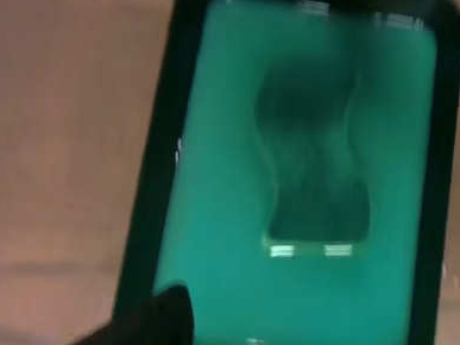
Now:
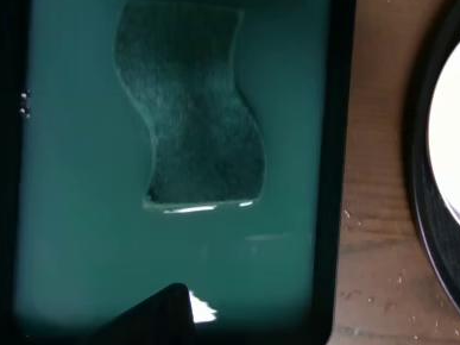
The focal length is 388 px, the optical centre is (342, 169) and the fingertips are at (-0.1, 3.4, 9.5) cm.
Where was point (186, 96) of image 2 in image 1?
[307, 148]
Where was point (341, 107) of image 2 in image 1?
[445, 163]
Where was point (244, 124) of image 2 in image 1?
[354, 176]
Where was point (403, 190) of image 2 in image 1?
out of view
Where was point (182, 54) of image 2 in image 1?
[307, 111]
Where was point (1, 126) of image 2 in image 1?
[164, 163]
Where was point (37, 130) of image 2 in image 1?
[185, 171]
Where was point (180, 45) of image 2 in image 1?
[306, 104]
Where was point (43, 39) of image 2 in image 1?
[200, 96]
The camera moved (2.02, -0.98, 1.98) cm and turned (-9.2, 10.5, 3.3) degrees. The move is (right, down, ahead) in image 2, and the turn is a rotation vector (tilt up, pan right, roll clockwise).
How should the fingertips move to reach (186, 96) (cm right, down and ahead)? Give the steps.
In image 1: (307, 148)
Lens distortion: small
With the camera's turn undone = (307, 148) rotated by (9.2, -10.5, -3.3) degrees = (228, 87)
Shift in x = 228 − 186 = 42 px
Pixels from centre = 228 − 342 = -114 px
Depth = (focal length × move right − pixels from centre × move ahead) ÷ shift = (388 × 2.02 − (-114) × 1.98) ÷ 42 = (783.76 − (-225.72)) ÷ 42 = 1009.48 ÷ 42 = 24.0 cm
Right of the camera = (x − centre x) × depth ÷ focal length = (186 − 342) × 24.0 ÷ 388 = -9.6 cm
Down from the camera = (y − centre y) × depth ÷ focal length = (96 − 169) × 24.0 ÷ 388 = -4.5 cm
From the fingertips = (right, down, depth) − fingertips = (-9.6, -4.5, 24.0) − (-0.1, 3.4, 9.5) = (-9.5, -7.9, 14.5) cm
Between the fingers? no
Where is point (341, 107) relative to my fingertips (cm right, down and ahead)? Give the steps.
In image 1: (445, 163)
Lens distortion: small
With the camera's turn undone = (445, 163) rotated by (9.2, -10.5, -3.3) degrees = (370, 97)
Shift in x = 370 − 341 = 29 px
Pixels from centre = 370 − 342 = 28 px
Depth = (focal length × move right − pixels from centre × move ahead) ÷ shift = (388 × 2.02 − 28 × 1.98) ÷ 29 = (783.76 − 55.44) ÷ 29 = 728.32 ÷ 29 = 25.1 cm
Right of the camera = (x − centre x) × depth ÷ focal length = (341 − 342) × 25.1 ÷ 388 = -0.1 cm
Down from the camera = (y − centre y) × depth ÷ focal length = (107 − 169) × 25.1 ÷ 388 = -4.0 cm
From the fingertips = (right, down, depth) − fingertips = (-0.1, -4.0, 25.1) − (-0.1, 3.4, 9.5) = (0.0, -7.4, 15.6) cm
Between the fingers? no
